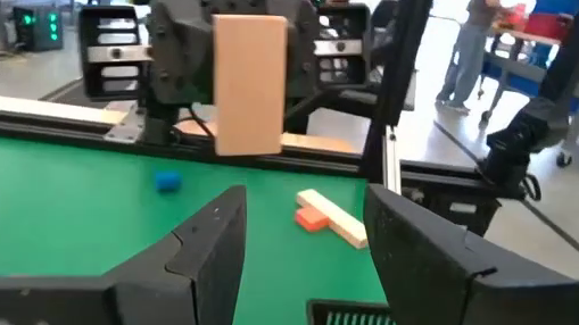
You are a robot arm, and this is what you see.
With zero at the image's left edge, would a horizontal ruler reading at the tan bar exceed one at the small blue block @ (166, 181)? yes
If the photo were rotated 180 degrees, would the tan bar be to the right or left of the small blue block @ (166, 181)? left
Is the sign of range_to(the tan bar) minus range_to(the plain tan block @ (247, 82)) positive or negative? positive
If depth is the z coordinate along the optical axis, pointing away from the lens, is the depth of the tan bar lower than that of the plain tan block @ (247, 82)? no
